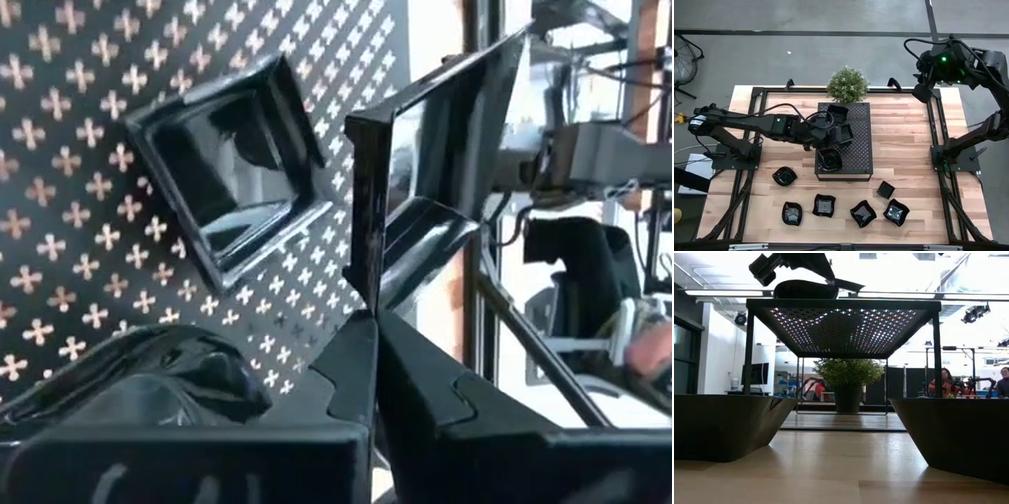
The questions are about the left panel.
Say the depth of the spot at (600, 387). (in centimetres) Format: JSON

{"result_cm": 166.4}

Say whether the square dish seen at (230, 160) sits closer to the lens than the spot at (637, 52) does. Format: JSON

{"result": true}

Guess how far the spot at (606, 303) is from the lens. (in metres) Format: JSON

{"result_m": 1.691}

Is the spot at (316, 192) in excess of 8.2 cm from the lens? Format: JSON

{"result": true}

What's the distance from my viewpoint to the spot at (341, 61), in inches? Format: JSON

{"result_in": 8.0}

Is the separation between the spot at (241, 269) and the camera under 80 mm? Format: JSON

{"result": false}

